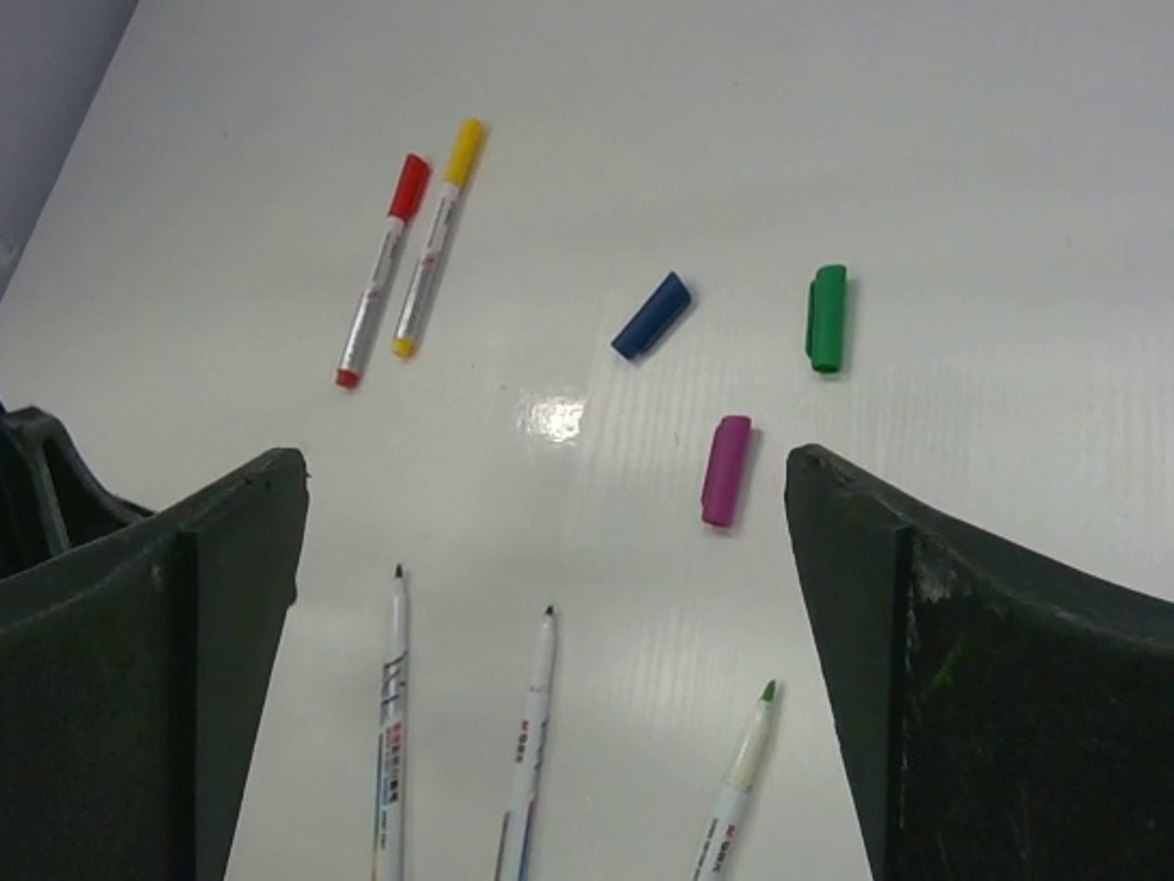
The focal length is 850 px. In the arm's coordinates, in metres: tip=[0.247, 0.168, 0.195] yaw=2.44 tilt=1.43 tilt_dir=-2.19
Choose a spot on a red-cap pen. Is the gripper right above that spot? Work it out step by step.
Red-cap pen: at (380, 274)
Going straight down, the gripper lands at: (818, 644)
Error right in the picture: about -0.201 m
Error up in the picture: about 0.216 m
Picture right, in the arm's axes = (cos(yaw), sin(yaw)) = (cos(2.44), sin(2.44)) = (-0.764, 0.645)
Picture up, in the arm's axes = (-sin(yaw), cos(yaw)) = (-0.645, -0.764)
Move = error right * picture right + error up * picture up = -0.201 * (-0.764, 0.645) + 0.216 * (-0.645, -0.764) = (0.014, -0.295) m
Target = tip + move = (0.247, 0.168) + (0.014, -0.295) = (0.261, -0.127) m
Distance to move = sqrt(0.014^2 + (-0.295)^2) = 0.295 m
Lined up (within 0.02 m)? 0.295 >= 0.02, so no
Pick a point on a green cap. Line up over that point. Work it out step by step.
Green cap: at (828, 317)
Going straight down, the gripper lands at: (818, 644)
Error right in the picture: about 0.025 m
Error up in the picture: about 0.116 m
Picture right, in the arm's axes = (cos(yaw), sin(yaw)) = (cos(2.44), sin(2.44)) = (-0.764, 0.645)
Picture up, in the arm's axes = (-sin(yaw), cos(yaw)) = (-0.645, -0.764)
Move = error right * picture right + error up * picture up = 0.025 * (-0.764, 0.645) + 0.116 * (-0.645, -0.764) = (-0.094, -0.072) m
Target = tip + move = (0.247, 0.168) + (-0.094, -0.072) = (0.153, 0.096) m
Distance to move = sqrt((-0.094)^2 + (-0.072)^2) = 0.118 m
Lined up already (within 0.02 m)? 0.118 >= 0.02, so no
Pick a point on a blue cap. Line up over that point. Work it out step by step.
Blue cap: at (651, 315)
Going straight down, the gripper lands at: (818, 644)
Error right in the picture: about -0.046 m
Error up in the picture: about 0.139 m
Picture right, in the arm's axes = (cos(yaw), sin(yaw)) = (cos(2.44), sin(2.44)) = (-0.764, 0.645)
Picture up, in the arm's axes = (-sin(yaw), cos(yaw)) = (-0.645, -0.764)
Move = error right * picture right + error up * picture up = -0.046 * (-0.764, 0.645) + 0.139 * (-0.645, -0.764) = (-0.055, -0.136) m
Target = tip + move = (0.247, 0.168) + (-0.055, -0.136) = (0.192, 0.032) m
Distance to move = sqrt((-0.055)^2 + (-0.136)^2) = 0.147 m
Lined up already (within 0.02 m)? 0.147 >= 0.02, so no
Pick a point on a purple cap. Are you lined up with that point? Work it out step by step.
Purple cap: at (727, 470)
Going straight down, the gripper lands at: (818, 644)
Error right in the picture: about -0.022 m
Error up in the picture: about 0.064 m
Picture right, in the arm's axes = (cos(yaw), sin(yaw)) = (cos(2.44), sin(2.44)) = (-0.764, 0.645)
Picture up, in the arm's axes = (-sin(yaw), cos(yaw)) = (-0.645, -0.764)
Move = error right * picture right + error up * picture up = -0.022 * (-0.764, 0.645) + 0.064 * (-0.645, -0.764) = (-0.024, -0.063) m
Target = tip + move = (0.247, 0.168) + (-0.024, -0.063) = (0.223, 0.105) m
Distance to move = sqrt((-0.024)^2 + (-0.063)^2) = 0.067 m
Lined up (within 0.02 m)? 0.067 >= 0.02, so no
